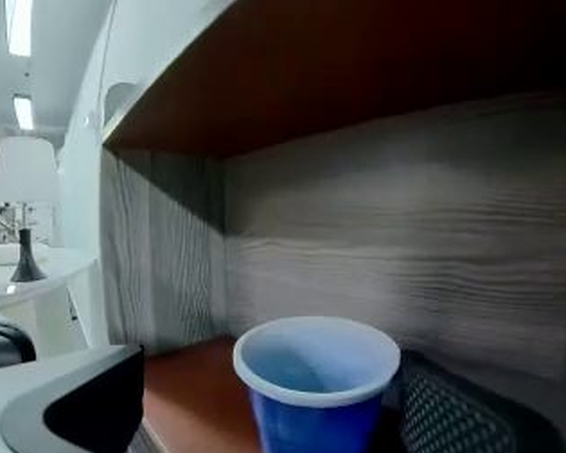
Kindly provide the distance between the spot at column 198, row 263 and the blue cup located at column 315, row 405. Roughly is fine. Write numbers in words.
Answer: two hundred twenty-one millimetres
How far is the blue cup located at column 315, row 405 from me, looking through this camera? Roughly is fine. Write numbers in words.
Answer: eighty-four millimetres
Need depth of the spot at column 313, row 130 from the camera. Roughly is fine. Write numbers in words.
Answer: one hundred ninety-nine millimetres
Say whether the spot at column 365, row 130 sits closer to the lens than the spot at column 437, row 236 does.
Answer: nope
